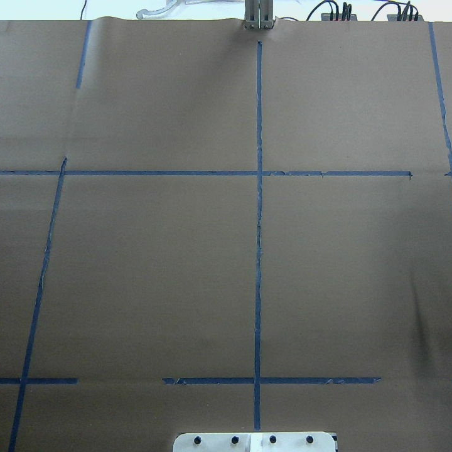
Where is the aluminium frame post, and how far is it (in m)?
(258, 14), 0.993 m
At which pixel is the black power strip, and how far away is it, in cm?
(409, 14), 113.1 cm
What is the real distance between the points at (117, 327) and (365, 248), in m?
0.48
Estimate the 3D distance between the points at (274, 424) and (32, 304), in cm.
48.1
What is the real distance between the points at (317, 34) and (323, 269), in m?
0.57
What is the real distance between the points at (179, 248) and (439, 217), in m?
0.51
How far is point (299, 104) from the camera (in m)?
0.96
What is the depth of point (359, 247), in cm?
84.3
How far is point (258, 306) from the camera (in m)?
0.80
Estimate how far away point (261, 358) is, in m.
0.77
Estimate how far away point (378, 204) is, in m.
0.88
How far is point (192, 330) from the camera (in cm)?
78.9
